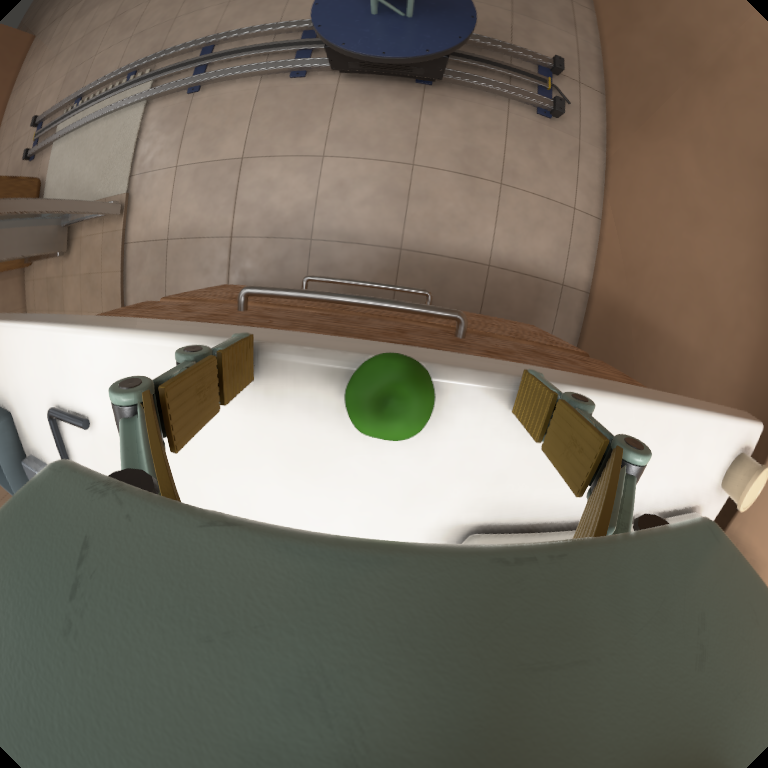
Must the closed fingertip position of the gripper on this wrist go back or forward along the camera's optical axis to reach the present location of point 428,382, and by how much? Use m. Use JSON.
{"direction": "back", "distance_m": 0.019}

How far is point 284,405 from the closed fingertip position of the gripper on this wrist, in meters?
0.076

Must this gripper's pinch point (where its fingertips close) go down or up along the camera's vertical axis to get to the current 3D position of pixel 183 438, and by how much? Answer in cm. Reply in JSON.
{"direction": "down", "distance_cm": 3.1}

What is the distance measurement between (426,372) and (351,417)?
0.051 metres

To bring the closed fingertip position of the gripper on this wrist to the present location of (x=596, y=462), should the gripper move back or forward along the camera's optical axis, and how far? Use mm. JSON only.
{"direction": "back", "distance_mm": 84}

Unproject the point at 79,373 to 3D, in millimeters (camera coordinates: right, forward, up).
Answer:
(-293, 207, 10)

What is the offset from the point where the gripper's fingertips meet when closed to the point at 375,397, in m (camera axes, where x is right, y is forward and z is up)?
(-0.007, -0.026, -0.014)

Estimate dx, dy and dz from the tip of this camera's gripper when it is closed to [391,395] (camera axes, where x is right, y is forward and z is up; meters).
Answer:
(0.002, -0.022, -0.013)

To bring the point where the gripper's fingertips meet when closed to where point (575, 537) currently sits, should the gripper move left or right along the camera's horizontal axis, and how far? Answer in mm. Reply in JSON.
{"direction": "right", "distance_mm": 65}

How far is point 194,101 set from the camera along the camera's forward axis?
72.8 centimetres

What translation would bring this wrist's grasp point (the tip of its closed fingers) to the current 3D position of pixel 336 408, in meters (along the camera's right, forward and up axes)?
(-0.035, 0.014, -0.023)

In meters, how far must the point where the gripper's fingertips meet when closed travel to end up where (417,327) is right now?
0.371

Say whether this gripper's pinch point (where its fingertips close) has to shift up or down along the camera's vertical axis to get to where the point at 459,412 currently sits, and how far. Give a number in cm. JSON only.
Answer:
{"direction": "down", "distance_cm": 2.6}

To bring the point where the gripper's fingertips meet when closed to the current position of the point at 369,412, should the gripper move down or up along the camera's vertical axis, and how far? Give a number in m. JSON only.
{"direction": "down", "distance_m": 0.022}

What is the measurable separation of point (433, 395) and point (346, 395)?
0.166 ft

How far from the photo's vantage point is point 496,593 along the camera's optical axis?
0.083ft

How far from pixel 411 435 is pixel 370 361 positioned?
0.164 ft

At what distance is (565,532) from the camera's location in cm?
25.1

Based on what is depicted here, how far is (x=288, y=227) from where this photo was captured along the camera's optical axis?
37.24 inches

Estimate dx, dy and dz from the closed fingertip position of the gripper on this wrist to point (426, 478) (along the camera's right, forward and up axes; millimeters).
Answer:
(30, 34, -79)
